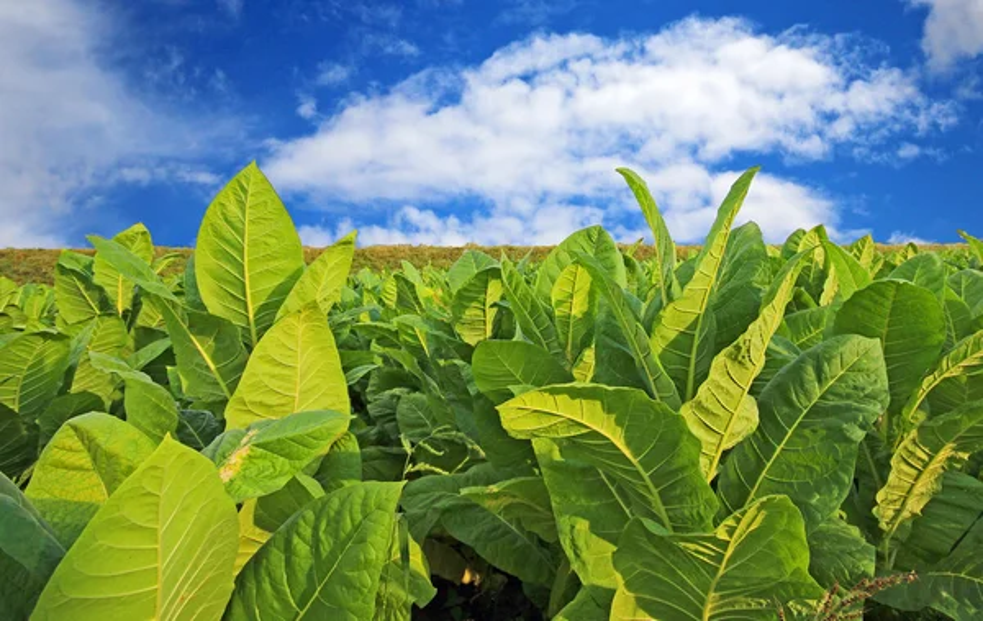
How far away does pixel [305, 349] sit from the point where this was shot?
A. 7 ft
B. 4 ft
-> A
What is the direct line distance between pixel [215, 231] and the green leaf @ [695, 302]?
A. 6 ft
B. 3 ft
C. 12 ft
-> B
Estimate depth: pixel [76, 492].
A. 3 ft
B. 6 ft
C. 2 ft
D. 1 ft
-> B
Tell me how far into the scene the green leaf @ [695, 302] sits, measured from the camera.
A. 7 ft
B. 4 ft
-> A
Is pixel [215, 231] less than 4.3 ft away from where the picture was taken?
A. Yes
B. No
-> B
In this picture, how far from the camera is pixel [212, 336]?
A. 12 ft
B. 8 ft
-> B
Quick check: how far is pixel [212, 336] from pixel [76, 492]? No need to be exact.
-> 2 ft
